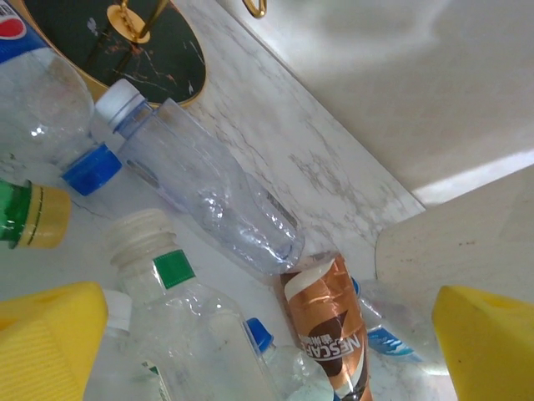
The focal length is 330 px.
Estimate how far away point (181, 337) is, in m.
0.16
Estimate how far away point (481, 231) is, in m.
0.36
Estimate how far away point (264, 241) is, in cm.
25.2
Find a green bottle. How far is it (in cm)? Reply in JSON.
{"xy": [34, 210], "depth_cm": 14.4}
